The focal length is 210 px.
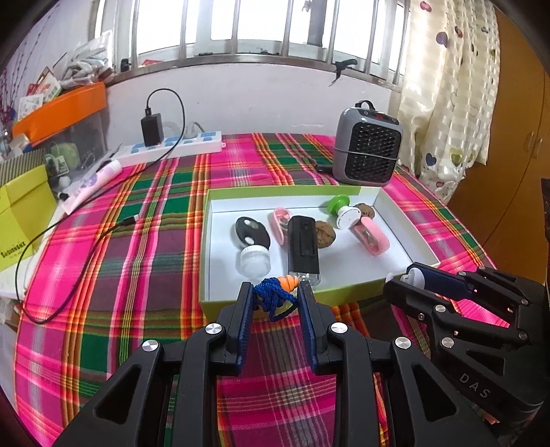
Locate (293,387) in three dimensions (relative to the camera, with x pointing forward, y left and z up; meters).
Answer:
(0.127, -0.014, -0.114)

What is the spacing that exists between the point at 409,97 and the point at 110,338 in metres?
0.894

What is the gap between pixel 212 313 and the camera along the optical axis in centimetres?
14.6

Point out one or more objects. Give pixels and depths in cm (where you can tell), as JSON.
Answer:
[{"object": "open green box", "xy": [275, 188], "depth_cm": 25.1}, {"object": "white power strip", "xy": [171, 146], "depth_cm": 36.6}, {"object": "trailing cable", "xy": [90, 258]}]

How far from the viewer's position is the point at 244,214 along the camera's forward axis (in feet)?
0.852

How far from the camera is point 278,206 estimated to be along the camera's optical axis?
26.9 centimetres

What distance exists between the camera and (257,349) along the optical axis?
5.82 inches

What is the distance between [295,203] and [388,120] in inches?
8.07

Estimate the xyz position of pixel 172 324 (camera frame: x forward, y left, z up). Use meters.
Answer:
(0.153, 0.087, -0.077)

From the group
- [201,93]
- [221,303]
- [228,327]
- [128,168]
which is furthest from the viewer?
[201,93]

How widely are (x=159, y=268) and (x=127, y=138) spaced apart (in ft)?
1.675

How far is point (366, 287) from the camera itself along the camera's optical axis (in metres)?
0.163

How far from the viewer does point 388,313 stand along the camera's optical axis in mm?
174

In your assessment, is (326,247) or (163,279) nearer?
(163,279)

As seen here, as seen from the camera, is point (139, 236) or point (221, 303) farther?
point (139, 236)

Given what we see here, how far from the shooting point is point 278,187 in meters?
0.250

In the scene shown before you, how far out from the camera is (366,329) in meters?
0.164
